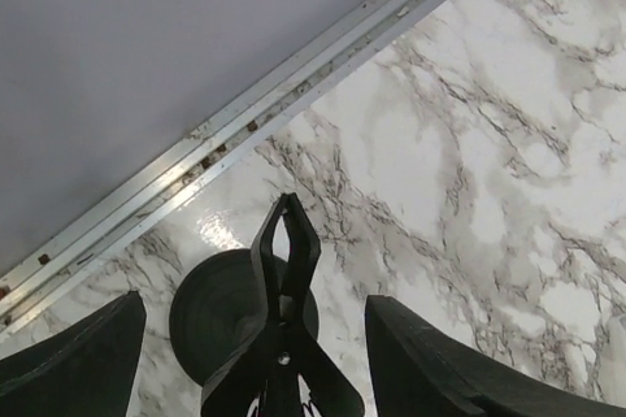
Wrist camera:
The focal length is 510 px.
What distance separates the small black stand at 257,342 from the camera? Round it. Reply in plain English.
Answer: I'd say 15 centimeters.
